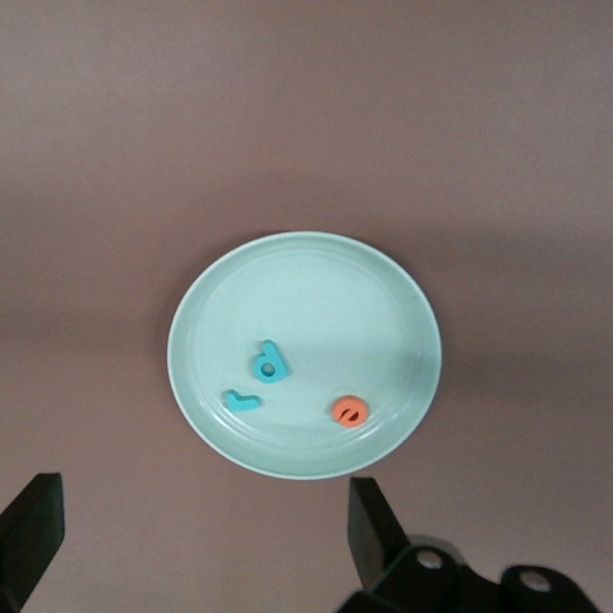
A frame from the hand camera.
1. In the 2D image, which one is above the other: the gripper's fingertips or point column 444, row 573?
The gripper's fingertips appear above point column 444, row 573 in the 2D image.
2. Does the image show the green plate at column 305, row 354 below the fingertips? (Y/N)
N.
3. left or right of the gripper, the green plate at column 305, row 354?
I'm going with right.
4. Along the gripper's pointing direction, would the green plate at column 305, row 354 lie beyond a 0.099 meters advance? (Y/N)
Y
